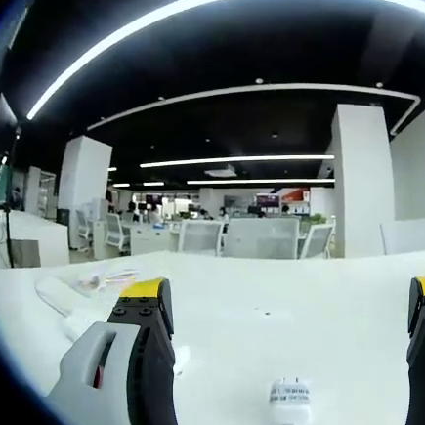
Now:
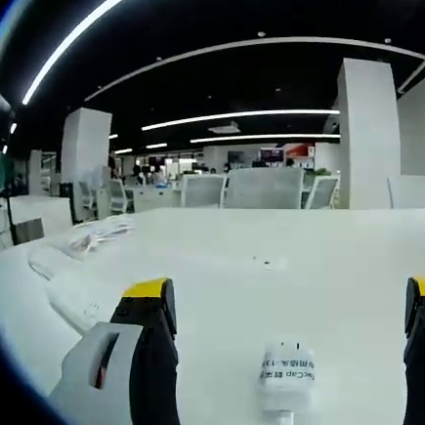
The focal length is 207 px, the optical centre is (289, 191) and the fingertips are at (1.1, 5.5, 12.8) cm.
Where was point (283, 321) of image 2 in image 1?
[283, 360]
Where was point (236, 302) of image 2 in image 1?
[241, 346]
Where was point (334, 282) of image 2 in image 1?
[329, 329]
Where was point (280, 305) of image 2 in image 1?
[281, 348]
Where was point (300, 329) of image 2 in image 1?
[300, 366]
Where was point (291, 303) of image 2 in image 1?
[290, 347]
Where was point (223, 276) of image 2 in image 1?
[227, 324]
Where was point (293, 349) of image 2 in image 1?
[293, 382]
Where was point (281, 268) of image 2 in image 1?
[280, 317]
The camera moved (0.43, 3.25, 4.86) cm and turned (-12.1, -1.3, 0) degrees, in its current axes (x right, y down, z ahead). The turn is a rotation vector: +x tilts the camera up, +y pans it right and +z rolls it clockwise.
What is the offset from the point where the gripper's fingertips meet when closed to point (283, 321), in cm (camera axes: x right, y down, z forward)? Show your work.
In image 1: (283, 360)
Lens distortion: too large to triangulate
Depth ≈ 20.8 cm
Right of the camera ≈ -0.7 cm
Down from the camera ≈ 15.5 cm
From the fingertips = (right, down, depth) − fingertips = (-0.7, 15.5, 20.8) − (1.1, 5.5, 12.8) = (-1.8, 10.0, 8.0) cm
Between the fingers? no
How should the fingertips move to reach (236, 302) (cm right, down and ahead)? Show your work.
In image 1: (241, 346)
Lens distortion: too large to triangulate
Depth ≈ 24.3 cm
Right of the camera ≈ -7.2 cm
Down from the camera ≈ 15.0 cm
From the fingertips = (right, down, depth) − fingertips = (-7.2, 15.0, 24.3) − (1.1, 5.5, 12.8) = (-8.3, 9.5, 11.5) cm
Between the fingers? no
